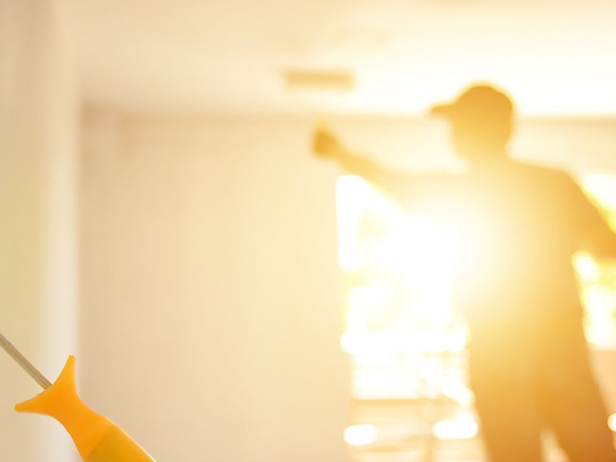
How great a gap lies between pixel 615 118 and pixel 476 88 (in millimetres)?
1882

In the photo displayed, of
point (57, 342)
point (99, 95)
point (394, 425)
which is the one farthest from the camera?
point (394, 425)

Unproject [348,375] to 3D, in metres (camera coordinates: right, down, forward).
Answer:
(0.16, 0.59, 3.81)

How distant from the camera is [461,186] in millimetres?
2594

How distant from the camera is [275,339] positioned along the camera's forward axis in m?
3.81

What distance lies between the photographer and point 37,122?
1797 millimetres

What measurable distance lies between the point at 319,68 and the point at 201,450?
61.4 inches

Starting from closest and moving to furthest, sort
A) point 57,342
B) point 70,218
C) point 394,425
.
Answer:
point 57,342 < point 70,218 < point 394,425

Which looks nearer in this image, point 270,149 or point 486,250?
point 486,250

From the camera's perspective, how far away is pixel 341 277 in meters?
3.85

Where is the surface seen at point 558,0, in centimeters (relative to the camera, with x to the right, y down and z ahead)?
(71, -66, 282)

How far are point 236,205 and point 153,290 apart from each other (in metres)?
0.49

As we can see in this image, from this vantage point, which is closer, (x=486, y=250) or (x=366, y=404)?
(x=486, y=250)

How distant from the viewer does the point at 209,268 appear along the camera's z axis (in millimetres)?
3811

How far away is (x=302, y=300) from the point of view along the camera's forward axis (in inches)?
151

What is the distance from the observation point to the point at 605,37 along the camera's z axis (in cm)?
316

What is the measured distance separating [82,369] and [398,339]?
1654 millimetres

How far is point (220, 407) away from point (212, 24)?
1.59 metres

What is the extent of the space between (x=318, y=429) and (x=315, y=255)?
711 mm

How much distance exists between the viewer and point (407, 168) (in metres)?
4.01

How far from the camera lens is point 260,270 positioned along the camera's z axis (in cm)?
384

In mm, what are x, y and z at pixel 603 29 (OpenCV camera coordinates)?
(916, -628, 3081)

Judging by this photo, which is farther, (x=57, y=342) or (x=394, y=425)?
(x=394, y=425)
